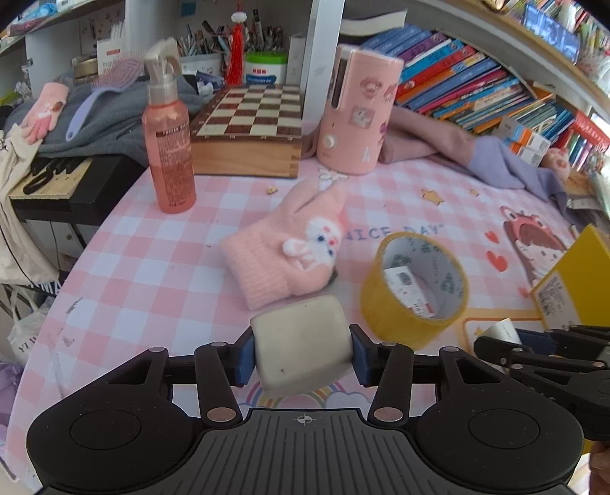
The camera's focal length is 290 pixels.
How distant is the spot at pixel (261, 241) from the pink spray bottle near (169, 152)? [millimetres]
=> approx 119 mm
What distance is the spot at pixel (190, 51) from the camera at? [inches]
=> Depth: 18.6 in.
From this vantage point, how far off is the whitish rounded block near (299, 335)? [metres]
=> It's about 0.132 m away.
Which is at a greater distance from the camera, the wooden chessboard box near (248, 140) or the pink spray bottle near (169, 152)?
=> the wooden chessboard box
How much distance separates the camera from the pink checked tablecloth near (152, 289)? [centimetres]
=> The depth is 20.9 cm.
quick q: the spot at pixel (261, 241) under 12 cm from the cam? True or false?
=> false
